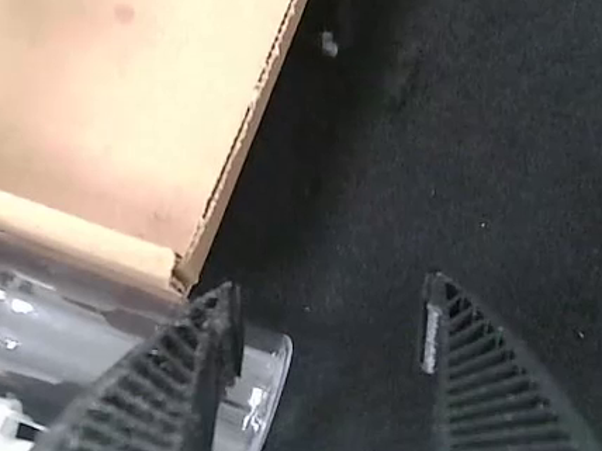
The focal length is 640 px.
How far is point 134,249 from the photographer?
13.2cm

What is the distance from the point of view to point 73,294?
0.516 feet

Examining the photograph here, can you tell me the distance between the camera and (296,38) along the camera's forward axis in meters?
0.205

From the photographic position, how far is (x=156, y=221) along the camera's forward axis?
186mm

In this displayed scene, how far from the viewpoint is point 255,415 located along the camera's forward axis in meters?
0.158

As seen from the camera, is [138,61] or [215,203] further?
[138,61]

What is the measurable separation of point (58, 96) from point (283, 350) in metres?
0.102

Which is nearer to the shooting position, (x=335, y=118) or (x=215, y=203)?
(x=215, y=203)

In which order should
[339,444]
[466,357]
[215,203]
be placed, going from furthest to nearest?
[339,444] > [215,203] > [466,357]

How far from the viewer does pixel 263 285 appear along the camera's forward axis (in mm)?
188

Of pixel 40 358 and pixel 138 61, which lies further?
pixel 138 61

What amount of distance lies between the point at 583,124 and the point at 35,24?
0.576ft

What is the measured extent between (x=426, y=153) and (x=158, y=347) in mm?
121

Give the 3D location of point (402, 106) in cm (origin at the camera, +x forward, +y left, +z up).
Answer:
(20.4, -3.3, 3.8)

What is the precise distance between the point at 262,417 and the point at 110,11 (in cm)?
13.0

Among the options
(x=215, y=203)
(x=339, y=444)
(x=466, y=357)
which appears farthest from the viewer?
(x=339, y=444)

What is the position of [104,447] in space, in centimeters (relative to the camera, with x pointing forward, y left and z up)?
(9.1, 2.8, -3.1)

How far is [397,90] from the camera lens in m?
0.205

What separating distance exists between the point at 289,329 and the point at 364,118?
70mm

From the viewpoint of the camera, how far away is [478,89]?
20.8 cm

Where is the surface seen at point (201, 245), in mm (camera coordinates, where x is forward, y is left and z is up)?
(150, 23, -5)

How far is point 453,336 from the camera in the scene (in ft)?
0.366

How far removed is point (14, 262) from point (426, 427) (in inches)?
4.75
